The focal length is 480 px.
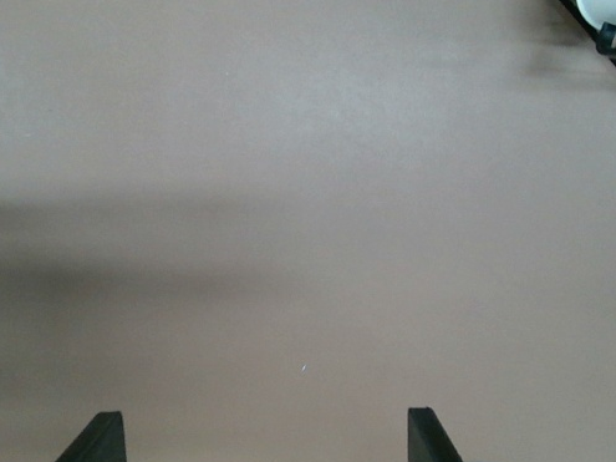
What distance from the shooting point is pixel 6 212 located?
1.837 feet

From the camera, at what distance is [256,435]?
63.7 centimetres

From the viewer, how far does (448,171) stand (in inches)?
23.18

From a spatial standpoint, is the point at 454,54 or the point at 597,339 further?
the point at 597,339

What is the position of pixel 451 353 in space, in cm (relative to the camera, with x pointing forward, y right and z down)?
(63.5, 18.9, 16.1)

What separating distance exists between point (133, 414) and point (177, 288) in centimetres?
18.3

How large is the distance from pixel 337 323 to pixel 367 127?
0.246 metres

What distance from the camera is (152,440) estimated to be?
628 millimetres

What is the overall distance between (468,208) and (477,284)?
0.329 feet

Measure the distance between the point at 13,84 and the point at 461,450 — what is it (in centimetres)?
73.1

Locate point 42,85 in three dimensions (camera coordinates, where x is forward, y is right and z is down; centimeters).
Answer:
(53.8, -29.9, -16.4)

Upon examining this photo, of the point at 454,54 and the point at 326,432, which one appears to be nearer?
the point at 454,54

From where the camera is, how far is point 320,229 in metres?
0.592

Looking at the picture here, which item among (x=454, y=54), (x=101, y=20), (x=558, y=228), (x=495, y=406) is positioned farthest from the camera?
(x=495, y=406)

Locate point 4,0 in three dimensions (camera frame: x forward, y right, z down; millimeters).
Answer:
(518, -330, -250)

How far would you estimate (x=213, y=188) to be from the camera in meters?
0.573

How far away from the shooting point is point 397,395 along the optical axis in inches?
25.24

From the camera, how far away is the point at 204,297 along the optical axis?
1.958 ft

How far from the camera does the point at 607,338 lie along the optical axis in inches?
25.47

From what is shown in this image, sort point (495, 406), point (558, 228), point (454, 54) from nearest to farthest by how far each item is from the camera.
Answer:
point (454, 54), point (558, 228), point (495, 406)

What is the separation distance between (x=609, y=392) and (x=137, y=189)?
68.4 centimetres

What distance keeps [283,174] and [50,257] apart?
29.8 cm

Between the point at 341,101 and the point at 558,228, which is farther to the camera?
the point at 558,228
